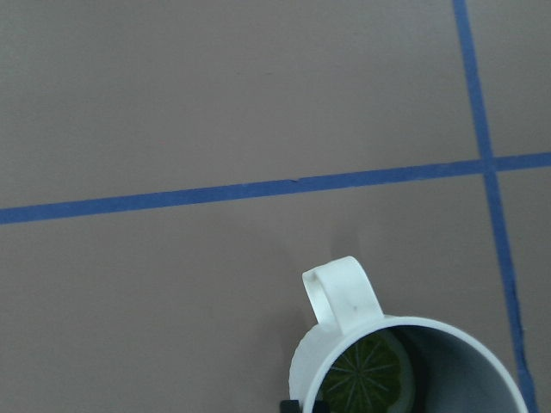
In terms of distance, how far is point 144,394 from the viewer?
0.802ft

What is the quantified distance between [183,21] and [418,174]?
0.634 ft

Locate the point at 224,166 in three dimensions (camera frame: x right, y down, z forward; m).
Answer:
(-0.034, -0.028, 0.266)

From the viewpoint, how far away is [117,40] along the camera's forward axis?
0.274 metres

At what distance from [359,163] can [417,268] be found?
3.14 inches

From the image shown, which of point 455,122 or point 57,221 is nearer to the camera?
point 57,221

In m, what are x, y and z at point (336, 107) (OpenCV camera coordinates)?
(0.041, -0.070, 0.276)

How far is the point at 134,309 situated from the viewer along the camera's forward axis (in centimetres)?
25.1

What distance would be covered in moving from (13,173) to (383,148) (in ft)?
0.802

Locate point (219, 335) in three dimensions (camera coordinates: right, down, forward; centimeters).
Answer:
(-3.5, 8.0, 25.1)

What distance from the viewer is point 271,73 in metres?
0.277

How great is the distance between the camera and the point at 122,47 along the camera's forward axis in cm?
27.3

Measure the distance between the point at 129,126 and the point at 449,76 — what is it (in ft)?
0.736

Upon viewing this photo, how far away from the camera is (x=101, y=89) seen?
269 mm

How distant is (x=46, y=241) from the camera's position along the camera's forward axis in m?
0.254

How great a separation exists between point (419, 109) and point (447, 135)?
26 millimetres

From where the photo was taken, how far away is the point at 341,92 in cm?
27.7

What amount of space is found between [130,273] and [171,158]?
7.8 centimetres

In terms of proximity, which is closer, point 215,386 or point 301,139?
point 215,386

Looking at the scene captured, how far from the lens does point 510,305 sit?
0.264 metres
